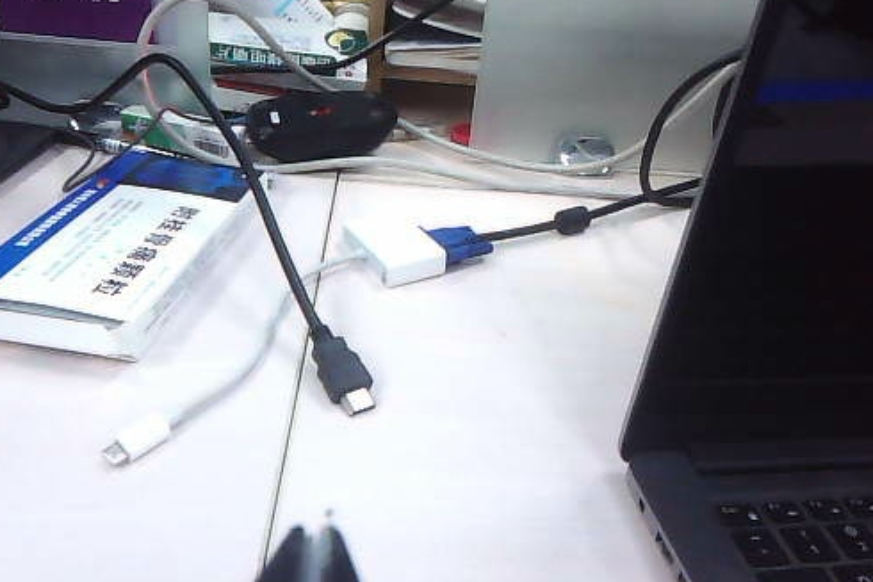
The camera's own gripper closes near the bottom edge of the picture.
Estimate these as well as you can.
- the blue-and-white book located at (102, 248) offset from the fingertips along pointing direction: 28.0 cm.
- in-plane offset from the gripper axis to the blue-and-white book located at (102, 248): 13.7 cm to the left / 12.2 cm down.
